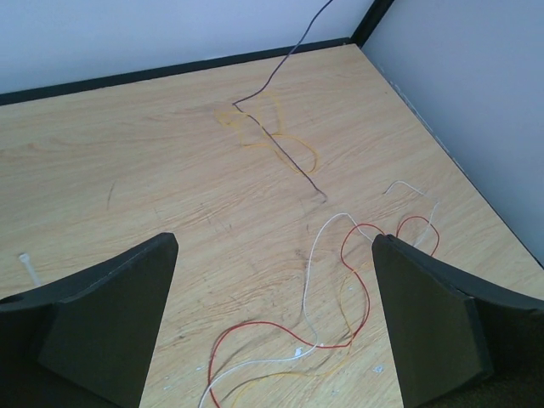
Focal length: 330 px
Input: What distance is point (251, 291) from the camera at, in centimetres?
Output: From the viewpoint of this photo, point (251, 291) is 42.4 centimetres away.
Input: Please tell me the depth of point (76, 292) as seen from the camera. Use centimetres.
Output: The camera is separated from point (76, 292) by 8.0 centimetres.
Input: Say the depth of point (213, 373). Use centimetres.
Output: Point (213, 373) appears at a camera distance of 36.6 centimetres.
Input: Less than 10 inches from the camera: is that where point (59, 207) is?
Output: No.
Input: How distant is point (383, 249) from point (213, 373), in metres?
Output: Straight-line distance, point (213, 373) to point (383, 249): 0.307 metres.
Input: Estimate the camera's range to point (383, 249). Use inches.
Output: Point (383, 249) sits 5.3 inches from the camera.
